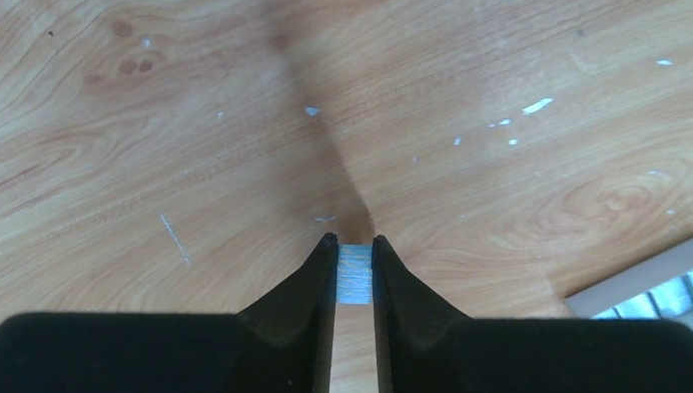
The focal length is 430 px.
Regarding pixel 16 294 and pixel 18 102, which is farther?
pixel 16 294

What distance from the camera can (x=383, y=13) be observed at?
0.120 m

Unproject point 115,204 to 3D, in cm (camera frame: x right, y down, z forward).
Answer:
(-8.1, 0.3, 15.3)

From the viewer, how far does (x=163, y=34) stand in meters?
0.124

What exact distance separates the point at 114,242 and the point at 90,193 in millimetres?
21

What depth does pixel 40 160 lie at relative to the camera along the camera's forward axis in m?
0.144

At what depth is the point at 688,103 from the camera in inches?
5.19

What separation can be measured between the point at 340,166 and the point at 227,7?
0.059 metres

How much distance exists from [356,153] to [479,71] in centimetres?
4.6

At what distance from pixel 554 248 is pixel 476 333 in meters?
0.143

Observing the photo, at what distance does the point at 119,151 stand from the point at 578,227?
16.1 centimetres

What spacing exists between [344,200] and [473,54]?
63 millimetres

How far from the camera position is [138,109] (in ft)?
0.444

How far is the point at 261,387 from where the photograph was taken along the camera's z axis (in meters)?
0.047

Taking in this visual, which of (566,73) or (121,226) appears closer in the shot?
(566,73)

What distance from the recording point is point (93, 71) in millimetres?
129

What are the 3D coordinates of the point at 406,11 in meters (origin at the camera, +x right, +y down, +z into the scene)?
(0.017, -0.052, 0.120)

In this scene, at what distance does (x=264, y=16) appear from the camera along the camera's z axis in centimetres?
12.1

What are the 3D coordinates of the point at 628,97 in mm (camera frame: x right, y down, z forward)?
(88, -31, 131)

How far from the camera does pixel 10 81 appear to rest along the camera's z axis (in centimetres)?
13.1

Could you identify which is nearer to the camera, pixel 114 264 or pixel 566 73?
pixel 566 73
